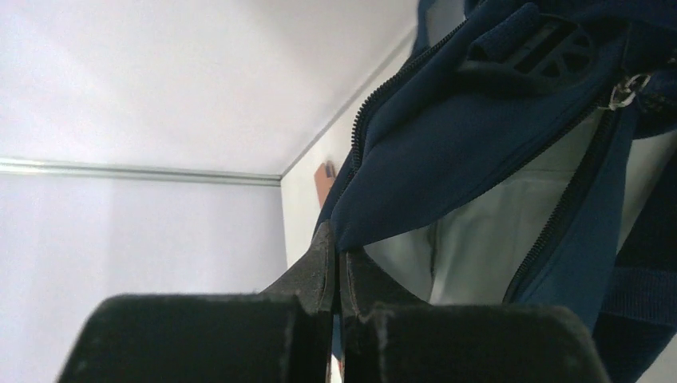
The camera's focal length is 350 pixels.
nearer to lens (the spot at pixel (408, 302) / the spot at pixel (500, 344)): spot at pixel (500, 344)
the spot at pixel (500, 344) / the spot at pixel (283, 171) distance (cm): 102.7
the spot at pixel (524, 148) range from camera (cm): 13.9
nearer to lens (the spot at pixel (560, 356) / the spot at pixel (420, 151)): spot at pixel (560, 356)
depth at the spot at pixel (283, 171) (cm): 103.7
